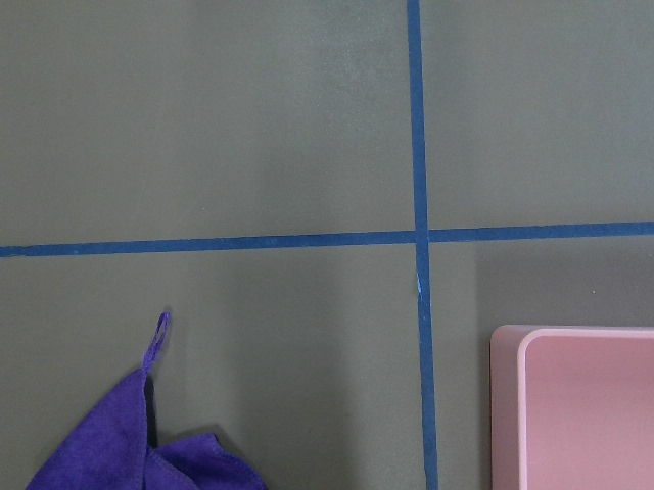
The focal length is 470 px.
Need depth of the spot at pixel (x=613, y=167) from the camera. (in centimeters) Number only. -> 36.4
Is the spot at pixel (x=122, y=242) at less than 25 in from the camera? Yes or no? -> Yes
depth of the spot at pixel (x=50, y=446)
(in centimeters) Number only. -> 39.9
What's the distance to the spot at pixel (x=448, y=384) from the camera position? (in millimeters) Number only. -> 367
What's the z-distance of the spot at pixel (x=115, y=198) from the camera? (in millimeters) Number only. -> 402
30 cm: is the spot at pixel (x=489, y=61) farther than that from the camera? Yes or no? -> Yes
